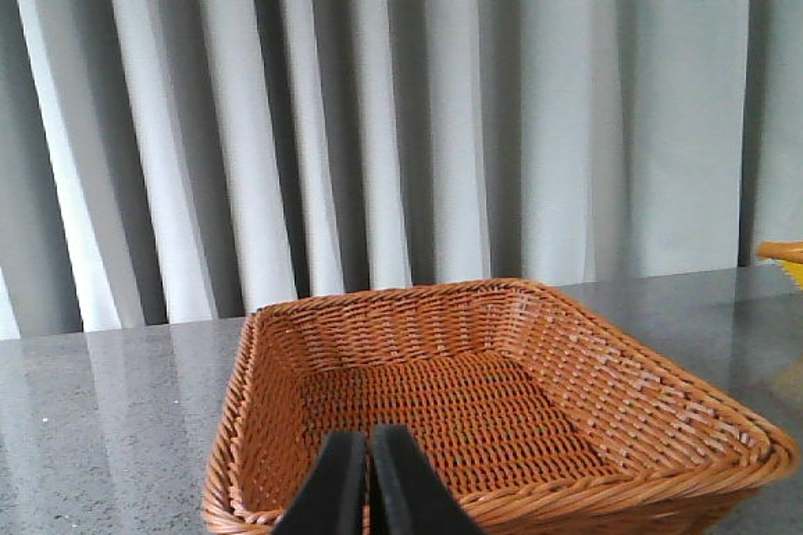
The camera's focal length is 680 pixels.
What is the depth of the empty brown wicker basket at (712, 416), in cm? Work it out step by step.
Real size ≈ 26.6 cm
Edges: (229, 390), (786, 475)
Size in the image = √((786 − 229)² + (475 − 390)²) = 563 px
Distance = focal length × real size ÷ size in the image = 680 × 26.6 ÷ 563 = 32.1 cm
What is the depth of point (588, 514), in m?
0.248
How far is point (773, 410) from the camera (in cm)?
45.3
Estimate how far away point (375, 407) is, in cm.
47.7
